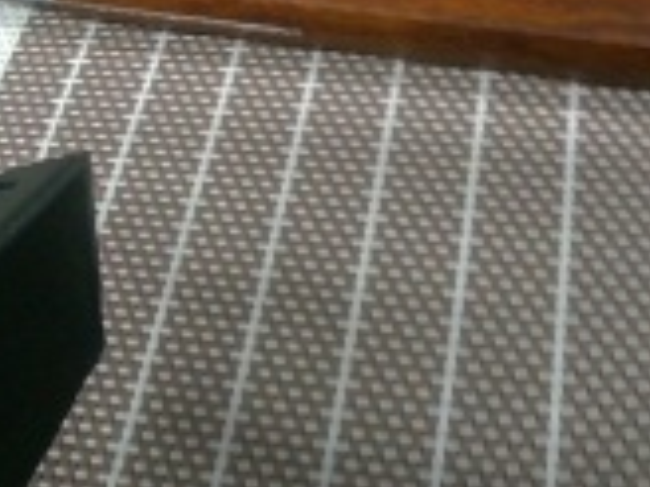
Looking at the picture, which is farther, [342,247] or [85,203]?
[342,247]

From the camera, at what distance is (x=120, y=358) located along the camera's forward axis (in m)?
0.114

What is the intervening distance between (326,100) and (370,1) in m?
0.016

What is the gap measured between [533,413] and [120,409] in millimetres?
51

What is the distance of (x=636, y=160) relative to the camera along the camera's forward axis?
11.4 centimetres

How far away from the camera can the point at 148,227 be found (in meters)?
0.121

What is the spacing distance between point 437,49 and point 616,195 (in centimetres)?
3.3

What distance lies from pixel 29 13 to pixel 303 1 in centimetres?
4.9

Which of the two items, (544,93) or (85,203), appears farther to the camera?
(544,93)

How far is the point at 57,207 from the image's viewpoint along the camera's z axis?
8.2cm

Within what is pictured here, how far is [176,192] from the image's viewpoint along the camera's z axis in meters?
0.123

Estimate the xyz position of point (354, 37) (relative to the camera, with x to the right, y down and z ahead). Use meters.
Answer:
(0.004, -0.030, 0.125)

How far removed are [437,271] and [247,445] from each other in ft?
0.105

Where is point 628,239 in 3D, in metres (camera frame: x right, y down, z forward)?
(0.039, -0.001, 0.109)

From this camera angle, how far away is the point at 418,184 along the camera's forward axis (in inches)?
4.62

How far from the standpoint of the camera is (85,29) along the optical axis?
13.9cm

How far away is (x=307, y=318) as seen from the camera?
0.112 m

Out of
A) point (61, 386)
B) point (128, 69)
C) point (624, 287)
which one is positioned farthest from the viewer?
point (128, 69)

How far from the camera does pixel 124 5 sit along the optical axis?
13.5 cm

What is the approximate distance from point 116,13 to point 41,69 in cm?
1.5

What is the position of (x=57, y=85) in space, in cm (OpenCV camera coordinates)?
(-4.2, -2.5, 13.4)

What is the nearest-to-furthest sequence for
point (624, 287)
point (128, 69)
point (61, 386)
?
point (61, 386) < point (624, 287) < point (128, 69)

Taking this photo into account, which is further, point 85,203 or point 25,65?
point 25,65
